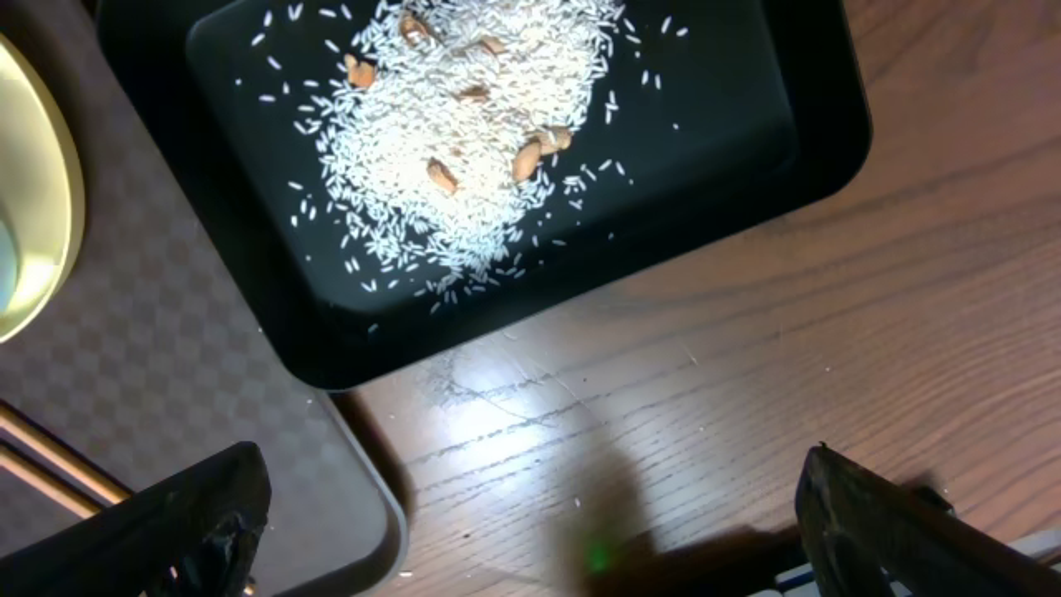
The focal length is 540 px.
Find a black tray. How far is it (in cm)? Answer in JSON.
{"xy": [780, 150], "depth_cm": 25.7}
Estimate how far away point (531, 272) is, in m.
0.27
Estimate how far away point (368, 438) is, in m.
0.30
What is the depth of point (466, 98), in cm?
24.0
